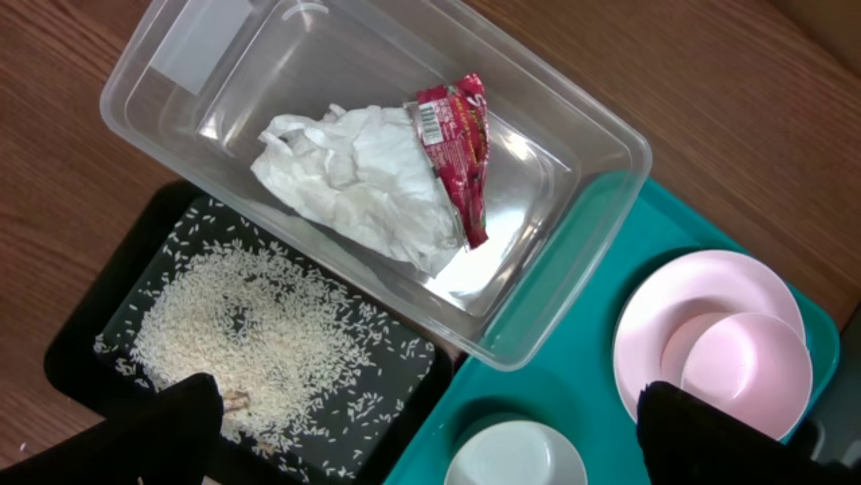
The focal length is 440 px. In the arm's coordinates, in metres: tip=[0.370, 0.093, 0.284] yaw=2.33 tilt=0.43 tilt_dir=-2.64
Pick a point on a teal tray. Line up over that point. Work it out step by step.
Teal tray: pixel (560, 391)
Spot straight below the gripper: (392, 271)
Error right in the image ~ 0.155 m
Error up in the image ~ -0.111 m
Image right, in the arm's axes = (cos(yaw), sin(yaw)) = (cos(2.33), sin(2.33)) = (-0.688, 0.725)
Image up, in the arm's axes = (-sin(yaw), cos(yaw)) = (-0.725, -0.688)
Move = error right * image right + error up * image up = 0.155 * (-0.688, 0.725) + (-0.111) * (-0.725, -0.688) = (-0.026, 0.189) m
New position = tip + move = (0.370, 0.093) + (-0.026, 0.189) = (0.344, 0.282) m
Distance to move = sqrt((-0.026)**2 + 0.189**2) = 0.191 m
Lined up before moving (within 0.02 m)? 0.191 >= 0.02, so no
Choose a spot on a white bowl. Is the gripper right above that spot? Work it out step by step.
White bowl: pixel (518, 453)
Spot straight below the gripper: (392, 271)
Error right in the image ~ 0.115 m
Error up in the image ~ -0.166 m
Image right, in the arm's axes = (cos(yaw), sin(yaw)) = (cos(2.33), sin(2.33)) = (-0.688, 0.725)
Image up, in the arm's axes = (-sin(yaw), cos(yaw)) = (-0.725, -0.688)
Move = error right * image right + error up * image up = 0.115 * (-0.688, 0.725) + (-0.166) * (-0.725, -0.688) = (0.041, 0.198) m
New position = tip + move = (0.370, 0.093) + (0.041, 0.198) = (0.411, 0.291) m
Distance to move = sqrt(0.041**2 + 0.198**2) = 0.202 m
Lined up (within 0.02 m)? 0.202 >= 0.02, so no
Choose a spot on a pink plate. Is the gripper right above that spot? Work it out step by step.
Pink plate: pixel (713, 282)
Spot straight below the gripper: (392, 271)
Error right in the image ~ 0.294 m
Error up in the image ~ -0.009 m
Image right, in the arm's axes = (cos(yaw), sin(yaw)) = (cos(2.33), sin(2.33)) = (-0.688, 0.725)
Image up, in the arm's axes = (-sin(yaw), cos(yaw)) = (-0.725, -0.688)
Move = error right * image right + error up * image up = 0.294 * (-0.688, 0.725) + (-0.009) * (-0.725, -0.688) = (-0.196, 0.219) m
New position = tip + move = (0.370, 0.093) + (-0.196, 0.219) = (0.174, 0.312) m
Distance to move = sqrt((-0.196)**2 + 0.219**2) = 0.294 m
Lined up (within 0.02 m)? 0.294 >= 0.02, so no
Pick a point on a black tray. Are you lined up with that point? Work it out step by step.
Black tray: pixel (85, 377)
Spot straight below the gripper: (392, 271)
Error right in the image ~ -0.252 m
Error up in the image ~ -0.089 m
Image right, in the arm's axes = (cos(yaw), sin(yaw)) = (cos(2.33), sin(2.33)) = (-0.688, 0.725)
Image up, in the arm's axes = (-sin(yaw), cos(yaw)) = (-0.725, -0.688)
Move = error right * image right + error up * image up = -0.252 * (-0.688, 0.725) + (-0.089) * (-0.725, -0.688) = (0.238, -0.121) m
New position = tip + move = (0.370, 0.093) + (0.238, -0.121) = (0.608, -0.028) m
Distance to move = sqrt(0.238**2 + (-0.121)**2) = 0.267 m
Lined up (within 0.02 m)? 0.267 >= 0.02, so no
